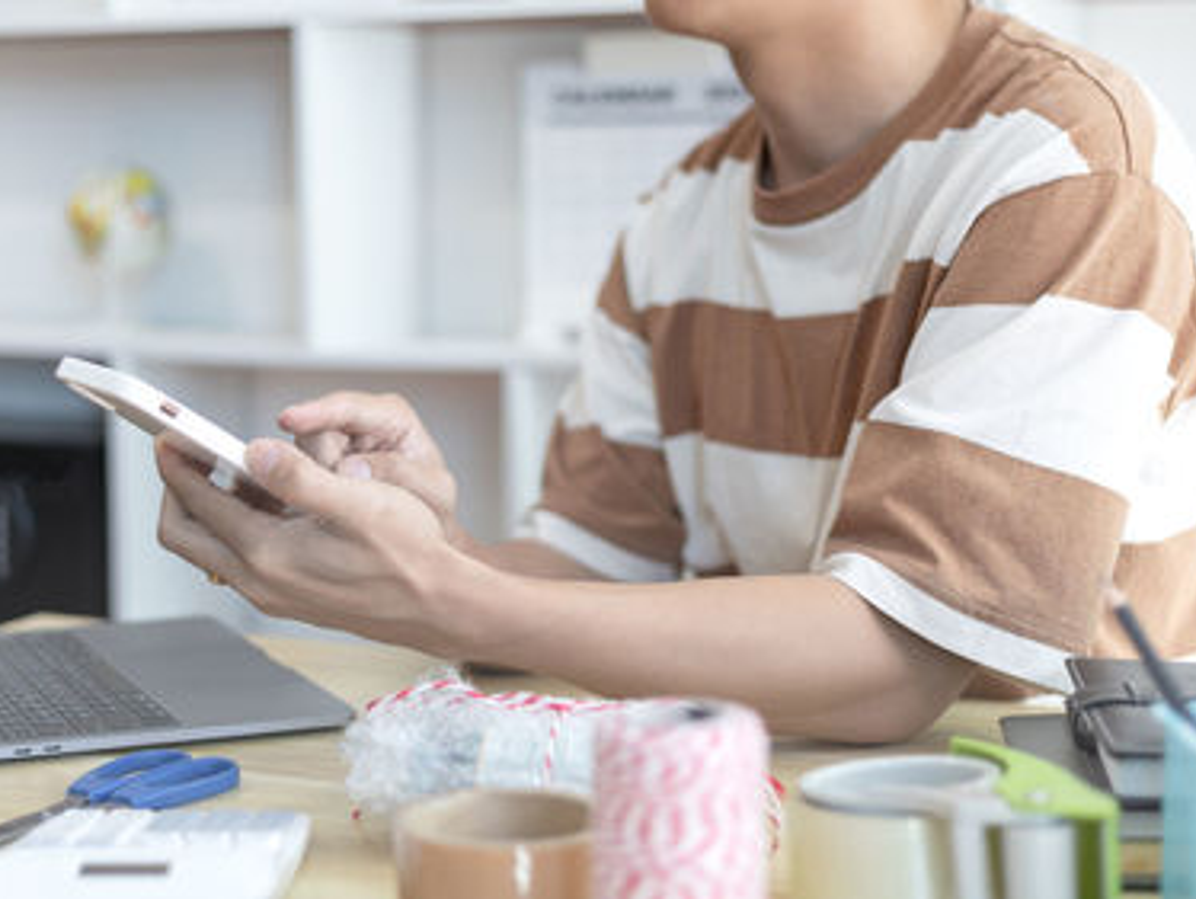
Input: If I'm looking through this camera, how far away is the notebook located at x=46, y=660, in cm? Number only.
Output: 159.1
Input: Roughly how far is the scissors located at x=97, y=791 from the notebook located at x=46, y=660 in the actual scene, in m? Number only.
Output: 0.267
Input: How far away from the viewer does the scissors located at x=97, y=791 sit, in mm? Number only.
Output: 1334
